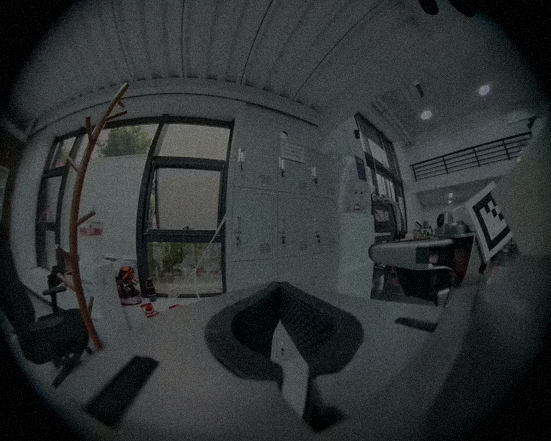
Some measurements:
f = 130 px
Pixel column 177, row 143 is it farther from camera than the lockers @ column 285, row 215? yes
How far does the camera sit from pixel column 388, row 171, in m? 3.37 m
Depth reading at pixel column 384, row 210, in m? 2.09 m
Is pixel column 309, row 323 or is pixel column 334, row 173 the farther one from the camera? pixel column 334, row 173
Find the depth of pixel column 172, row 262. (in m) 1.27 m
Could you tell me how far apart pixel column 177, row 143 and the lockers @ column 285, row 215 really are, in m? 1.64 m
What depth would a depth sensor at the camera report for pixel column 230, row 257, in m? 0.72 m
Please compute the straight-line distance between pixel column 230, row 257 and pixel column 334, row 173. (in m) 1.13 m
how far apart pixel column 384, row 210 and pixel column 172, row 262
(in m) 3.50 m
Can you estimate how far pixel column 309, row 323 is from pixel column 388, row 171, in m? 5.22 m
